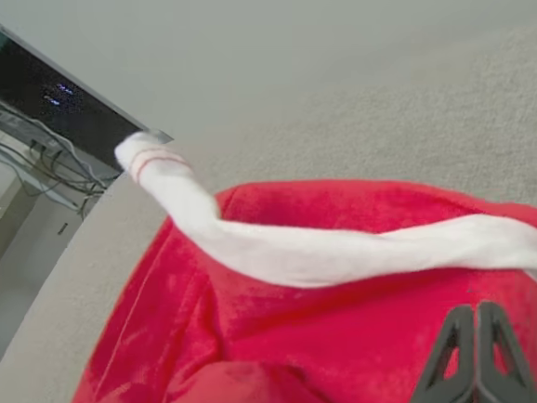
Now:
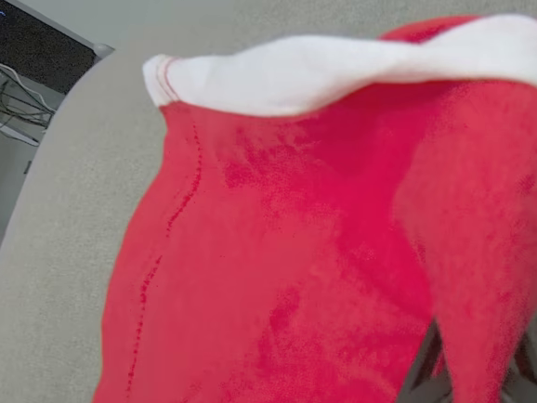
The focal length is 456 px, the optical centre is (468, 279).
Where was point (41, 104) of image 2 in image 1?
[88, 174]
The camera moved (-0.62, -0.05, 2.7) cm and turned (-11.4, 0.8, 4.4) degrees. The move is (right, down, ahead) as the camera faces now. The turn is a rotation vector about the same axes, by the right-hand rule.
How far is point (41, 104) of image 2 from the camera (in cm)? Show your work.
In image 1: (88, 174)
Lens distortion: too large to triangulate
Depth by eye ≈ 114.0 cm
